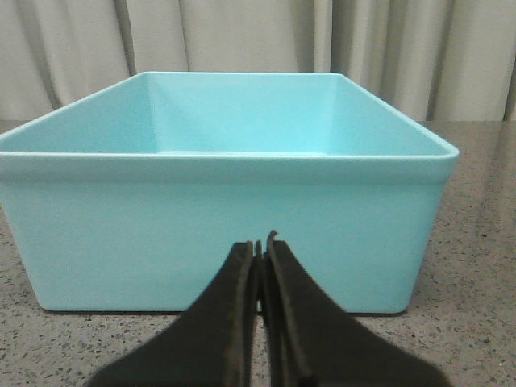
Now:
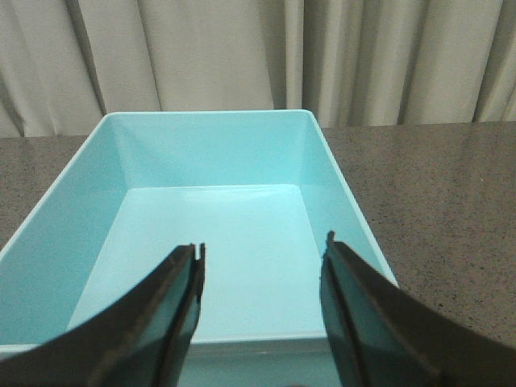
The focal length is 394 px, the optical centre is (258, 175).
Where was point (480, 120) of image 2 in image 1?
[512, 119]
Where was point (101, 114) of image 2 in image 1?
hidden
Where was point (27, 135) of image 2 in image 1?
hidden
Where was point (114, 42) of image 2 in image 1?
[153, 26]
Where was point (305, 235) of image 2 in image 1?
hidden
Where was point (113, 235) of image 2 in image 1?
hidden
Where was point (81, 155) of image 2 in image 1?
[118, 88]
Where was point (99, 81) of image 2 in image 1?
[136, 64]
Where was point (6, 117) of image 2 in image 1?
[45, 99]
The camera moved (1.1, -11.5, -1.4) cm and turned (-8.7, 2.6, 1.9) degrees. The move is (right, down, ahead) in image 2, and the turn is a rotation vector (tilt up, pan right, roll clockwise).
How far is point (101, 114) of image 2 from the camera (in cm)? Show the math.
In image 1: hidden, so can't triangulate
Depth ~ 61.8 cm
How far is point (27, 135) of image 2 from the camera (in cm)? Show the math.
In image 1: hidden, so can't triangulate
Depth ~ 63.8 cm
